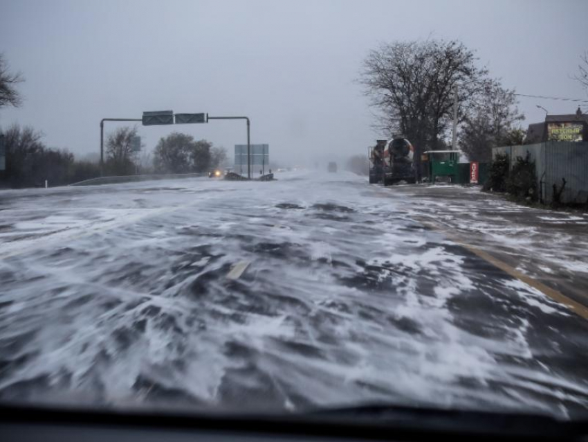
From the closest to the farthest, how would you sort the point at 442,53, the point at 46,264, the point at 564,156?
the point at 46,264 < the point at 564,156 < the point at 442,53

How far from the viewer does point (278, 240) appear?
9.76 meters

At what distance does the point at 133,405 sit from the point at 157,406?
0.40 feet

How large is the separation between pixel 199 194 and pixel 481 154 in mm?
38459

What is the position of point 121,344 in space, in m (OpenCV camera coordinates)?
(-1.22, 0.87, 4.08)

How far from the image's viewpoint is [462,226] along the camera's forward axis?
12.5m

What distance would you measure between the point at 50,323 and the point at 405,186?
33.0 meters

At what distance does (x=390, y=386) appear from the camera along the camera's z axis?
3264 millimetres

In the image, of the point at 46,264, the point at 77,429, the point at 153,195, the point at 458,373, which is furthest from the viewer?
the point at 153,195

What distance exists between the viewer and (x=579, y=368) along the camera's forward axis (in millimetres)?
3689

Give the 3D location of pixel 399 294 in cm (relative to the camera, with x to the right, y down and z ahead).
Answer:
(104, 73, 573)

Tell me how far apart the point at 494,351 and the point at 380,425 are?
176cm

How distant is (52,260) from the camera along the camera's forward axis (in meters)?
7.65

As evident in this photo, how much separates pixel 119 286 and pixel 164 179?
189 feet

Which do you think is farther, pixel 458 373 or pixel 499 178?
pixel 499 178

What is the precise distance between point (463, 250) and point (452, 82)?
142ft

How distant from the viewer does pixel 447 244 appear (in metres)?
9.44

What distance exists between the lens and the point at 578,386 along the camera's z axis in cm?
337

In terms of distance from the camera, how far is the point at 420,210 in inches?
667

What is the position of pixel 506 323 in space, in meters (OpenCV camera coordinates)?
(1.75, 0.84, 4.76)

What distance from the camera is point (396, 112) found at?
52.6 metres

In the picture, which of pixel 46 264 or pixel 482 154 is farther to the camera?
pixel 482 154

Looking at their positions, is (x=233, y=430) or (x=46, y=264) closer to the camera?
(x=233, y=430)
